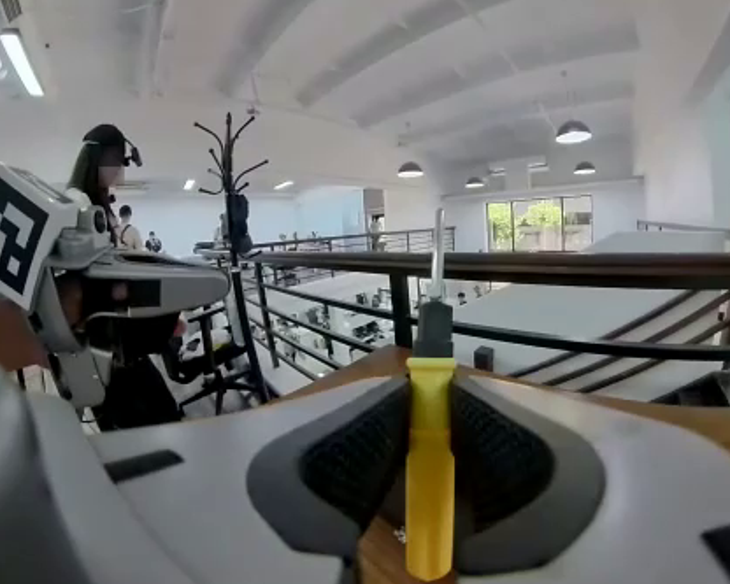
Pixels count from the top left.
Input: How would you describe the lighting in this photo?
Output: Bright indoor lighting
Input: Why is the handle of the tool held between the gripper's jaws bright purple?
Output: The tool's handle is yellow, not purple.
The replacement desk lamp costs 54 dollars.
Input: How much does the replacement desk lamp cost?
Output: The replacement desk lamp costs 54 dollars.
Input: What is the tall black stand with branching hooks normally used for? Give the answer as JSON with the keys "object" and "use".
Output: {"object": "coat stand", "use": "hanging coats, hats and bags"}
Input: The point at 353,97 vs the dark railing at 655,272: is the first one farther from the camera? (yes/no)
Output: yes
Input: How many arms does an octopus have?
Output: An octopus has eight arms.
